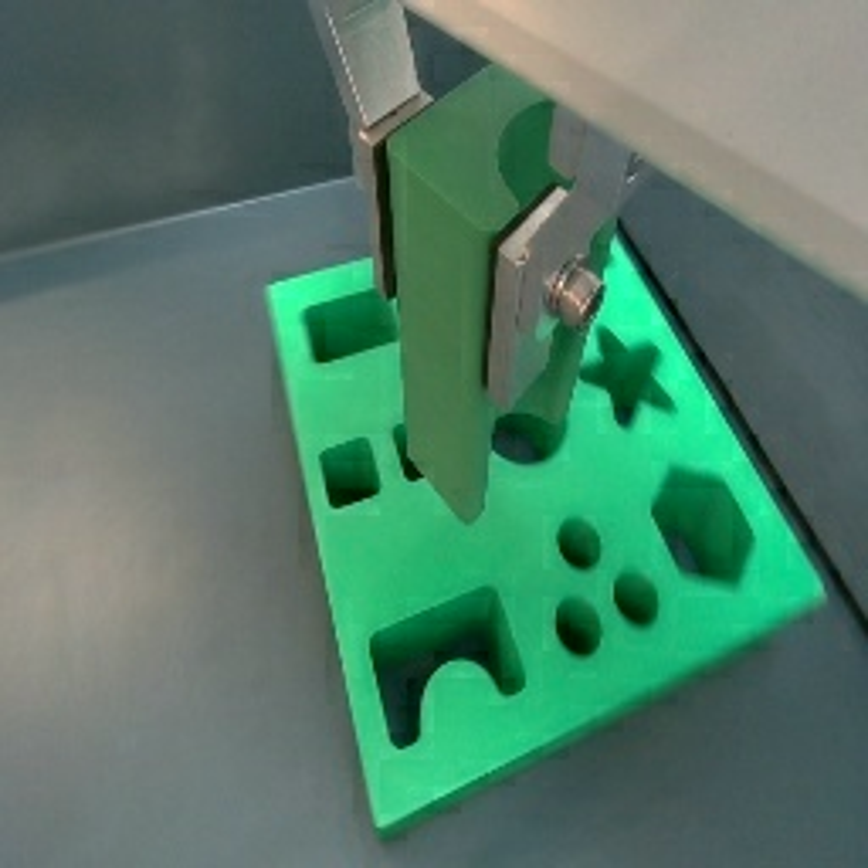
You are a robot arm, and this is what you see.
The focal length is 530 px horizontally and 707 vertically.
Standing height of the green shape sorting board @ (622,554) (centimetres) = 5.0
